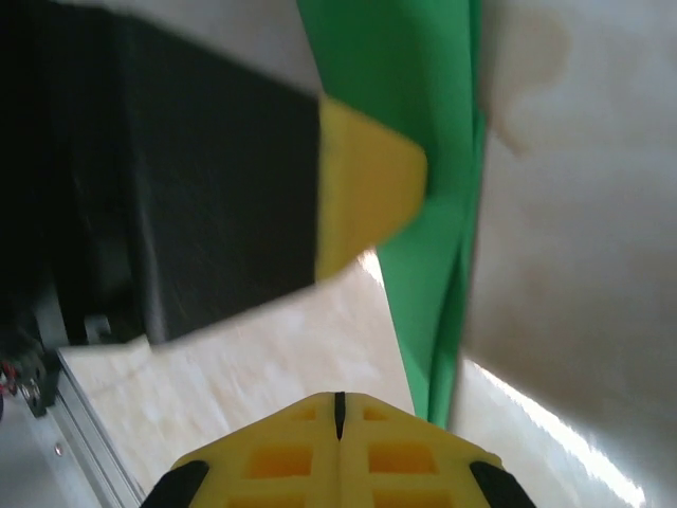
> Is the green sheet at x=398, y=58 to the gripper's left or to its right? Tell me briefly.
Right, no doubt.
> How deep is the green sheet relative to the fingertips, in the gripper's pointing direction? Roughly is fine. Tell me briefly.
About 5 cm along the axis.
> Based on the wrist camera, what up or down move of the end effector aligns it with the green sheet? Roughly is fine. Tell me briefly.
Should be 7 cm up.
